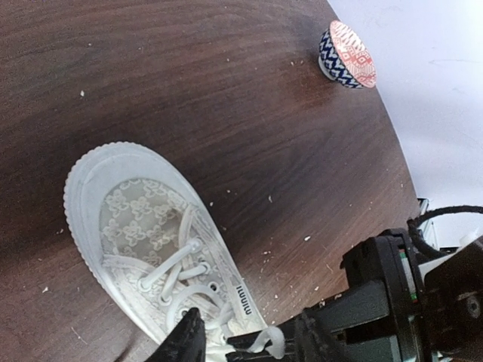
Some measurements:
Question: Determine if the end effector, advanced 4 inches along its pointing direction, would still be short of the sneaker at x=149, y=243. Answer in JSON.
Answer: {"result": false}

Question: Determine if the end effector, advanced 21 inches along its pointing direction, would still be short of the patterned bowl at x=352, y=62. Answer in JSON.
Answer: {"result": false}

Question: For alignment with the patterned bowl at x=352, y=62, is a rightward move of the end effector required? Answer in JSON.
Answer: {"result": true}

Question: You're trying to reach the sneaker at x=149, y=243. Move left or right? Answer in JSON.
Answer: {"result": "left"}

